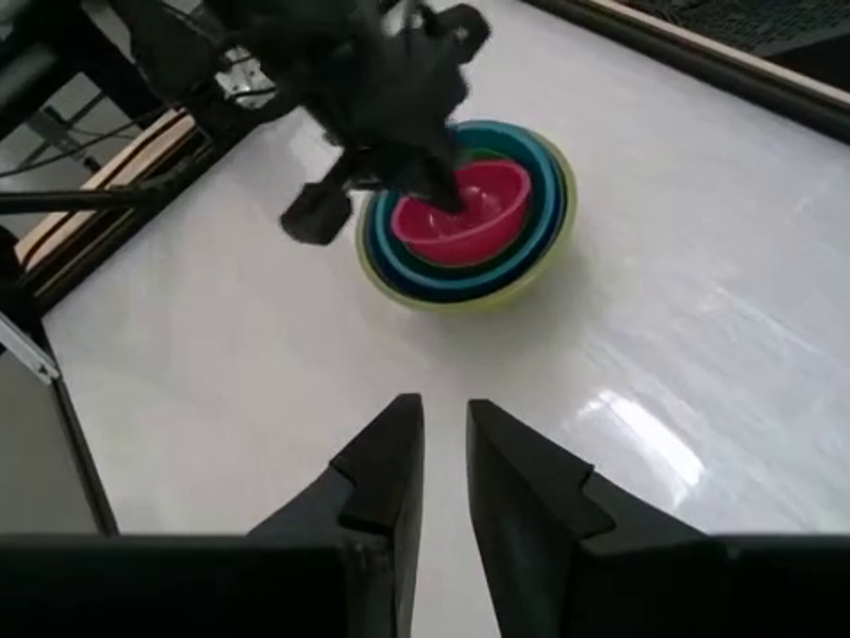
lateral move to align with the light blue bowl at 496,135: 0.08 metres right
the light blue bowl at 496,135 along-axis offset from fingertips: 0.43 metres
